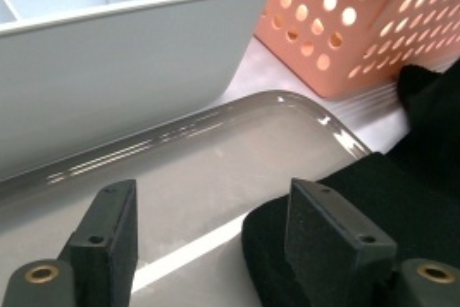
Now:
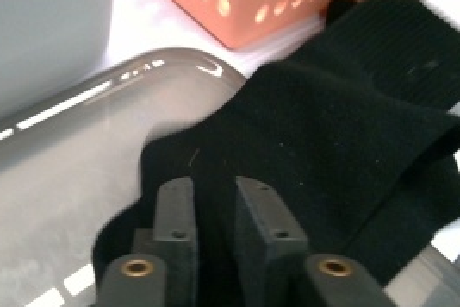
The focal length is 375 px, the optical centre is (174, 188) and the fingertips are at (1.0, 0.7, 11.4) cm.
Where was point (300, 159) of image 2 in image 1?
[375, 179]
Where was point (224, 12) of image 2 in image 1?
[323, 68]
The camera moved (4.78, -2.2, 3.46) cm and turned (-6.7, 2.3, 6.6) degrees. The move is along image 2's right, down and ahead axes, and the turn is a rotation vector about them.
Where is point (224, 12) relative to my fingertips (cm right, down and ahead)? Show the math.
Same point in image 1: (323, 68)
Lens distortion: small
Corrected for the turn = (323, 68) rotated by (6.7, -2.3, -6.6) degrees = (295, 3)
Shift in x = 295 - 224 = 71 px
Pixels from centre = 295 - 174 = 121 px
Depth = (focal length * move right - pixels from centre * move ahead) / shift = (375 * 4.78 - 121 * 3.46) / 71 = (1792.5 - 418.66) / 71 = 1373.84 / 71 = 19.3 cm
Right of the camera = (x - centre x) * depth / focal length = (224 - 174) * 19.3 / 375 = 2.6 cm
Down from the camera = (y - centre y) * depth / focal length = (12 - 188) * 19.3 / 375 = -9.1 cm
From the fingertips = (right, down, depth) - fingertips = (2.6, -9.1, 19.3) - (1.0, 0.7, 11.4) = (1.6, -9.8, 7.9) cm
Between the fingers? no
